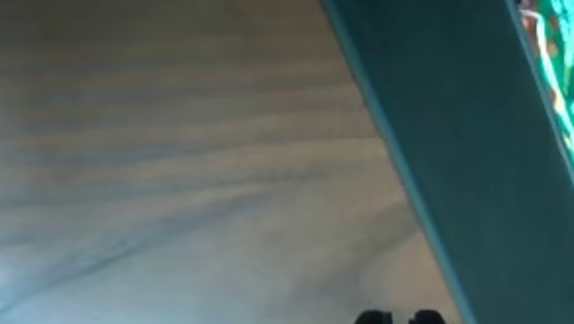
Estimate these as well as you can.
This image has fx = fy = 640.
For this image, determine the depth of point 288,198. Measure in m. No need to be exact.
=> 0.19 m.
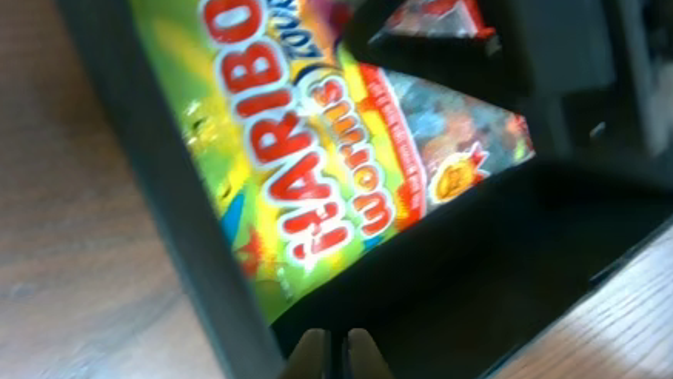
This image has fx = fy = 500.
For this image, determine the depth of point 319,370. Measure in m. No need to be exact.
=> 0.08 m.
